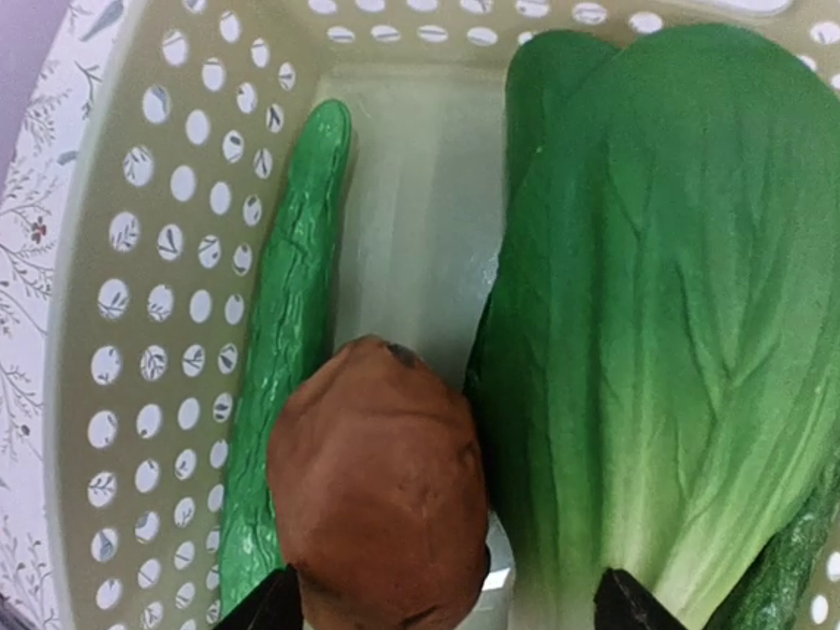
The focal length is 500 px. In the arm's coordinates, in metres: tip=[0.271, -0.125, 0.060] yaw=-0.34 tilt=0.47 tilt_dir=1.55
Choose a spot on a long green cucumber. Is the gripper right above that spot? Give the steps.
Long green cucumber: at (284, 335)
Where the gripper would land: (450, 593)
Error right in the image ≈ -0.053 m
Error up in the image ≈ 0.053 m
Image right, in the arm's axes = (cos(yaw), sin(yaw)) = (cos(-0.34), sin(-0.34)) = (0.943, -0.333)
Image up, in the arm's axes = (-sin(yaw), cos(yaw)) = (0.333, 0.943)
Move = error right · image right + error up · image up = -0.053 · (0.943, -0.333) + 0.053 · (0.333, 0.943) = (-0.032, 0.068) m
New position = tip + move = (0.271, -0.125) + (-0.032, 0.068) = (0.239, -0.057) m
Length of the move = √((-0.032)² + 0.068²) = 0.075 m
Lined up (within 0.02 m)? 0.075 ≥ 0.02, so no
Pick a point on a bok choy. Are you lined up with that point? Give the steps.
Bok choy: at (688, 335)
Where the gripper would land: (450, 593)
Error right in the image ≈ 0.044 m
Error up in the image ≈ 0.053 m
Image right, in the arm's axes = (cos(yaw), sin(yaw)) = (cos(-0.34), sin(-0.34)) = (0.943, -0.333)
Image up, in the arm's axes = (-sin(yaw), cos(yaw)) = (0.333, 0.943)
Move = error right · image right + error up · image up = 0.044 · (0.943, -0.333) + 0.053 · (0.333, 0.943) = (0.059, 0.035) m
New position = tip + move = (0.271, -0.125) + (0.059, 0.035) = (0.330, -0.090) m
Length of the move = √(0.059² + 0.035²) = 0.069 m
Lined up (within 0.02 m)? 0.069 ≥ 0.02, so no
